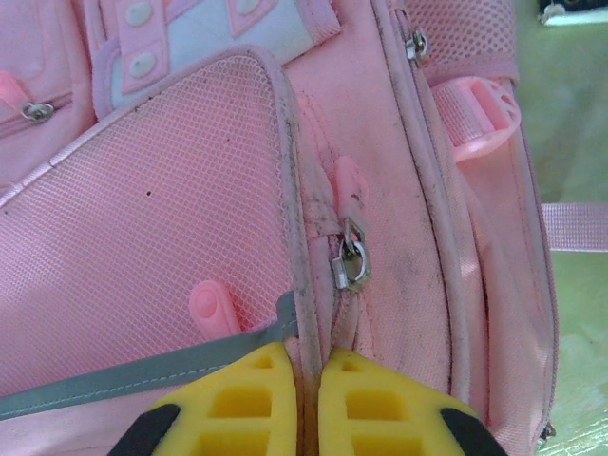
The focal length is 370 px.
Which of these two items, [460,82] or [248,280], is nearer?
[248,280]

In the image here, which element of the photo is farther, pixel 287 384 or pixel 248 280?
pixel 248 280

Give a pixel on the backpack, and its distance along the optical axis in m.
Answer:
(190, 190), 0.122 m

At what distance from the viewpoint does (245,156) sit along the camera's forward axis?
111 mm

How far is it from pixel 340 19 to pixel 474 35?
59mm

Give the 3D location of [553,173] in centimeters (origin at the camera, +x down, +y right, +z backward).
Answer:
(-3.0, 13.9, -20.7)

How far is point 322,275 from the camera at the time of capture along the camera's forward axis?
0.282ft

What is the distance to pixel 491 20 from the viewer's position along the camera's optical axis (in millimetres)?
149

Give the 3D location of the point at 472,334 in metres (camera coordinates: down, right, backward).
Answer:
(0.035, 0.055, -0.120)

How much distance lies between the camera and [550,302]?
132mm

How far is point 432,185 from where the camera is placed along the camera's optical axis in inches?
4.52

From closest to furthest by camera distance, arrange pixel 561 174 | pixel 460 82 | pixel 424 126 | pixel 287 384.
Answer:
pixel 287 384
pixel 424 126
pixel 460 82
pixel 561 174

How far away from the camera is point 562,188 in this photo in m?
0.205

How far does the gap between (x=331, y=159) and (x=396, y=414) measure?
0.074 m

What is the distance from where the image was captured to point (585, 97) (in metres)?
0.209

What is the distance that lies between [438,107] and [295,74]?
0.056m

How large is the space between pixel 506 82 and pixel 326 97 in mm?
76

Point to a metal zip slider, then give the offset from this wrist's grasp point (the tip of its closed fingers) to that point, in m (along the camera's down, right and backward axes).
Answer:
(350, 263), offset (-0.021, 0.010, 0.005)

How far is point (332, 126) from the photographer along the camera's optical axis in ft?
0.407
